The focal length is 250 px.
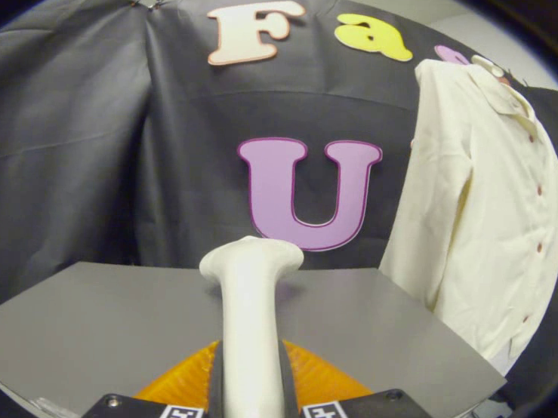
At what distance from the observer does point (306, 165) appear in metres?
0.56

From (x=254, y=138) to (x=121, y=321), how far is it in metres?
0.49

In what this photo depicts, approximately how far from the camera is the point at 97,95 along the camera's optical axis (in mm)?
352

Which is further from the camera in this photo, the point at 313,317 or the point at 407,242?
the point at 407,242

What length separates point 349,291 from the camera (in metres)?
0.28

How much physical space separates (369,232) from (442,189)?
0.39 metres

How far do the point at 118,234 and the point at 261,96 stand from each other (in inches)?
18.61

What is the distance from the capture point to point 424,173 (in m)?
0.25

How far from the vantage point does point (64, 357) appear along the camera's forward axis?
4.03 inches

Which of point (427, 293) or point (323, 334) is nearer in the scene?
point (323, 334)

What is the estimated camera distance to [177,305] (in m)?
0.23

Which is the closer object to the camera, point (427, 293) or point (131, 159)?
point (427, 293)

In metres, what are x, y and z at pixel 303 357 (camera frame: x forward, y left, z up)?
(0.110, -0.016, -0.090)

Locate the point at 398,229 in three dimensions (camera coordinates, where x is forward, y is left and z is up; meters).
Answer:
(0.309, -0.163, -0.027)

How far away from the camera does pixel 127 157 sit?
423 millimetres

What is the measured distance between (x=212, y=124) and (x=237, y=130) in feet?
0.20

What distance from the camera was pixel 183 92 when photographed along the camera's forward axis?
0.51 metres
